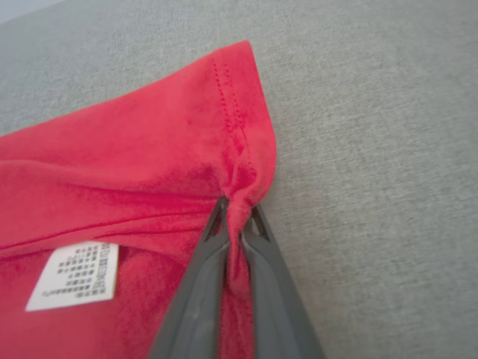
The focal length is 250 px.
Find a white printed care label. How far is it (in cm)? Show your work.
Location: (75, 276)
Opposite edges: (67, 246), (76, 305)
Span in the image = √((76 - 67)² + (305 - 246)²) = 60 px
Physical span ≈ 2.7 cm
Depth = focal length × physical span / span in the image = 250 × 2.7 / 60 = 11.2 cm
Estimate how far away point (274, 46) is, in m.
0.148
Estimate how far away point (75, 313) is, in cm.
10.0
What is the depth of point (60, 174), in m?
0.123
